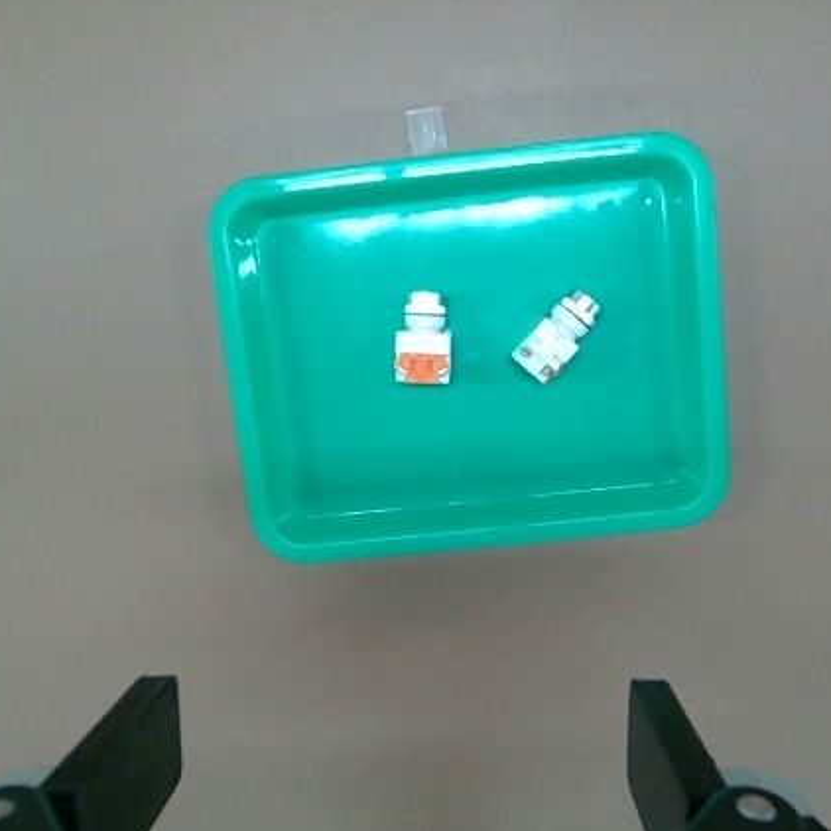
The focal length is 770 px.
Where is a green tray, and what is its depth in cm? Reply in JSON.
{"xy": [363, 467], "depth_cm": 55.5}
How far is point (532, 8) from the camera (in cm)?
50.0
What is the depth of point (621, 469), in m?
0.55
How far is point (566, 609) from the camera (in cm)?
57.0
